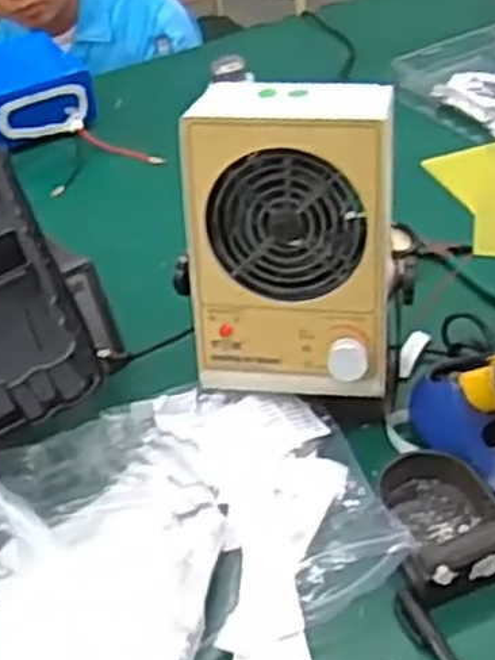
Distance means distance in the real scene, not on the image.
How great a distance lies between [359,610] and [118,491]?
0.183 meters

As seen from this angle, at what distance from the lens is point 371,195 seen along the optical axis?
0.608 meters

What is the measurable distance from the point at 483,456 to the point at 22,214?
388 millimetres

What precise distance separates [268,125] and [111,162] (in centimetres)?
51.8

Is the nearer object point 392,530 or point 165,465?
point 392,530

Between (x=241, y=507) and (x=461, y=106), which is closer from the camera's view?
(x=241, y=507)

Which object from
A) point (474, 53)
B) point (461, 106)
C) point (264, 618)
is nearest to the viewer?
point (264, 618)

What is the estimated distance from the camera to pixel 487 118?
1.020 m

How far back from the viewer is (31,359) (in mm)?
663

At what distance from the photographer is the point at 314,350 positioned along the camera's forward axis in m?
0.673

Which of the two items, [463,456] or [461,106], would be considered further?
[461,106]

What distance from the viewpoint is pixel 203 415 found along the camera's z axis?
2.349ft

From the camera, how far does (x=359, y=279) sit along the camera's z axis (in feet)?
2.100

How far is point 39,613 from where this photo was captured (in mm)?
607

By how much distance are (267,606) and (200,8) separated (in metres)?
2.246

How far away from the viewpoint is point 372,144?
585 millimetres

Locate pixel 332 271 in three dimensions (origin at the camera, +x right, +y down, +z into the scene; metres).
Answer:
(0.060, -0.042, 0.645)

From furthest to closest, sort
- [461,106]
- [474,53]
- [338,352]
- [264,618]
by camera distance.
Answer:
[474,53] > [461,106] > [338,352] > [264,618]

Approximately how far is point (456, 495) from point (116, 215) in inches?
21.20

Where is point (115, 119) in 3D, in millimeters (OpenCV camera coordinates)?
(-164, -263, 1143)

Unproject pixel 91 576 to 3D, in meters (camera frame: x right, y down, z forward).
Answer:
(-0.099, 0.157, 0.618)

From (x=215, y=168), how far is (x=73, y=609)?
29.7 centimetres

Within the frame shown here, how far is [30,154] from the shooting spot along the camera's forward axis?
1056 millimetres
